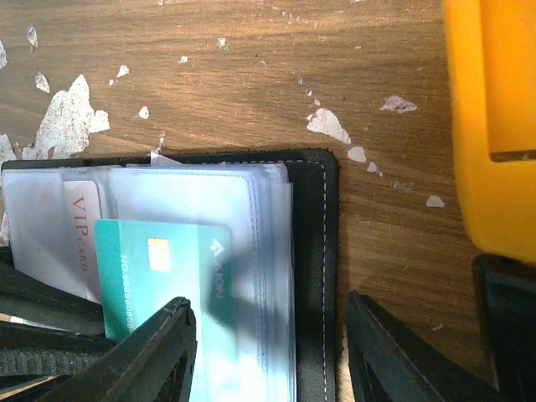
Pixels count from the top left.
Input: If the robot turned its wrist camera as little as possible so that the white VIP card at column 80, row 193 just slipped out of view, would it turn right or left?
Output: right
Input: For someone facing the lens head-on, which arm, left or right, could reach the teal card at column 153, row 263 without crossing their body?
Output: right
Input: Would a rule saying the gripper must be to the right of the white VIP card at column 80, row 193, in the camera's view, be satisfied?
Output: yes
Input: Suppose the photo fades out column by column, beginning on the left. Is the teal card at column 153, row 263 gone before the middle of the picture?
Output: yes
